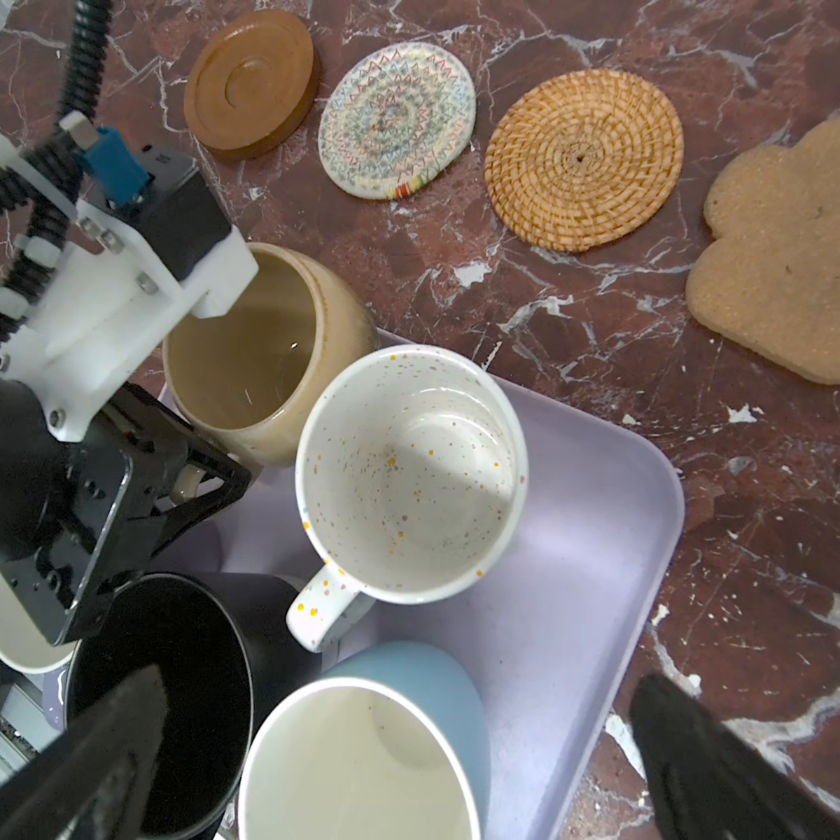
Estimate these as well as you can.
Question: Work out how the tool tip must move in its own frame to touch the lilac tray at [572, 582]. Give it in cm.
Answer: In the end effector's own frame, reaching the lilac tray at [572, 582] takes a move of 9 cm to the right, 9 cm down and 12 cm forward.

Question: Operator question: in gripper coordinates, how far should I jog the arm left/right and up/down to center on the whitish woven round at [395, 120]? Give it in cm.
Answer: Go 1 cm to the right and 11 cm up.

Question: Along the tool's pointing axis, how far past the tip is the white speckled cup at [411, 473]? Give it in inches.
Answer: Approx. 7 in.

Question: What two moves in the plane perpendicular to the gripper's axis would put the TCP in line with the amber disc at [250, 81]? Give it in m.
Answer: The alignment correction needed for the amber disc at [250, 81] in the gripper's own frame is 0.10 m to the left and 0.14 m up.

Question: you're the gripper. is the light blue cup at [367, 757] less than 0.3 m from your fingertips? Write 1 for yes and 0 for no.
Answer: 1

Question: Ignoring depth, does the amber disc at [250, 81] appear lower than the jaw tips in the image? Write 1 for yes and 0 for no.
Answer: 0.

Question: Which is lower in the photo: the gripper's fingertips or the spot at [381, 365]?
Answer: In the photo, the gripper's fingertips appear lower than the spot at [381, 365].

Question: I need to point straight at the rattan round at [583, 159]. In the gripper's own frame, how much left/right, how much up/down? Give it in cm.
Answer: Aligning the claw with the rattan round at [583, 159] in the tool frame takes 12 cm to the right and 9 cm up.

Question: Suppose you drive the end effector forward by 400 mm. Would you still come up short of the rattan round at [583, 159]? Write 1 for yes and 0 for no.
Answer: 0

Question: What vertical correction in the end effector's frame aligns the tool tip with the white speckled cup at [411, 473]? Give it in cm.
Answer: The up/down move of the end effector in its own frame that lines it up with the white speckled cup at [411, 473] is 6 cm down.

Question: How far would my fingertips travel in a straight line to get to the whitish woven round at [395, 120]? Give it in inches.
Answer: Roughly 13 in.

